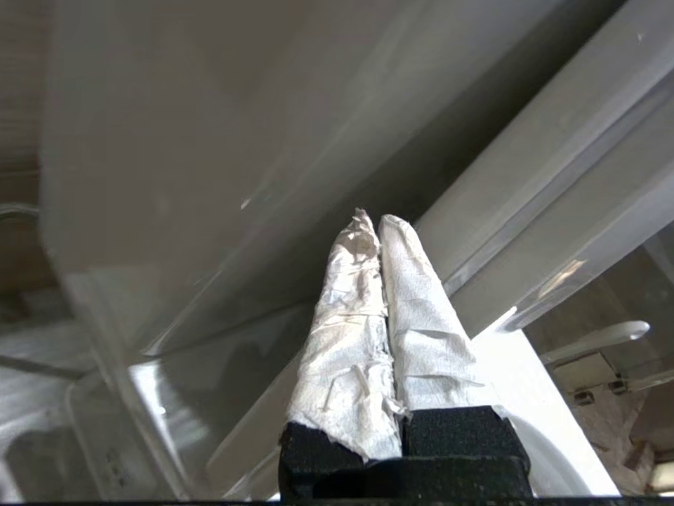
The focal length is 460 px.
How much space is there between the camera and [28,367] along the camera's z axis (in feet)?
2.031

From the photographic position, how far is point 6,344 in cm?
61.3

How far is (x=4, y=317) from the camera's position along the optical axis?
2.076 feet

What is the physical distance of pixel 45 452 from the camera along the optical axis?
58.1 centimetres
